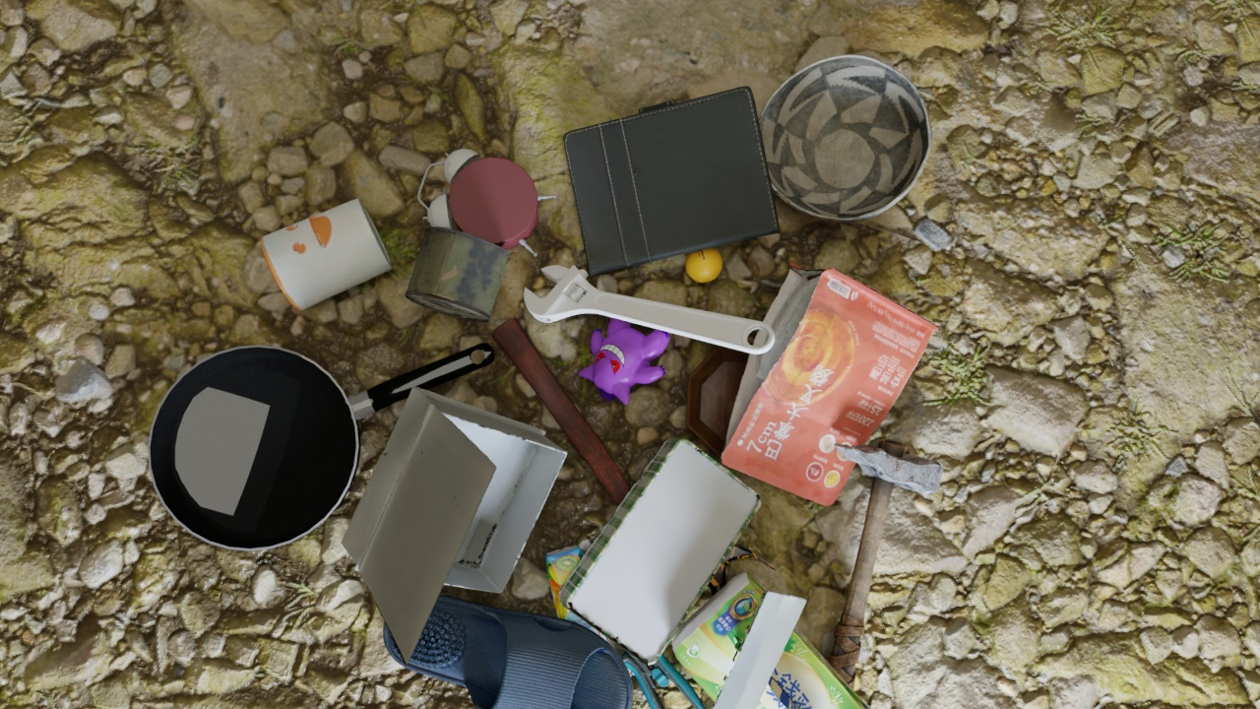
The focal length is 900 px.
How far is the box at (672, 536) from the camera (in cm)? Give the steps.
Opposite edges: (717, 461), (602, 634)
Physical size: about 20.7 cm
Apparent size = sqrt((717 - 602)^2 + (634 - 461)^2) = 208 px
Distance from the camera = focal length * physical size / apparent size = 900 * 20.7 / 208 = 89.6 cm
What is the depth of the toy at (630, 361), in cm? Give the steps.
Opposite edges: (631, 324), (607, 399)
Physical size: about 8.2 cm
Apparent size = sqrt((631 - 607)^2 + (399 - 324)^2) = 79 px
Distance from the camera = focal length * physical size / apparent size = 900 * 8.2 / 79 = 93.4 cm
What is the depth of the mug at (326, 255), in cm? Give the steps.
Opposite edges: (273, 278), (377, 231)
Physical size: about 11.7 cm
Apparent size = sqrt((377 - 273)^2 + (278 - 231)^2) = 114 px
Distance from the camera = focal length * physical size / apparent size = 900 * 11.7 / 114 = 92.4 cm
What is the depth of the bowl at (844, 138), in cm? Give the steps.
Opposite edges: (762, 137), (930, 137)
Physical size: about 18.2 cm
Apparent size = 930 - 762 = 168 px
Distance from the camera = focal length * physical size / apparent size = 900 * 18.2 / 168 = 97.5 cm
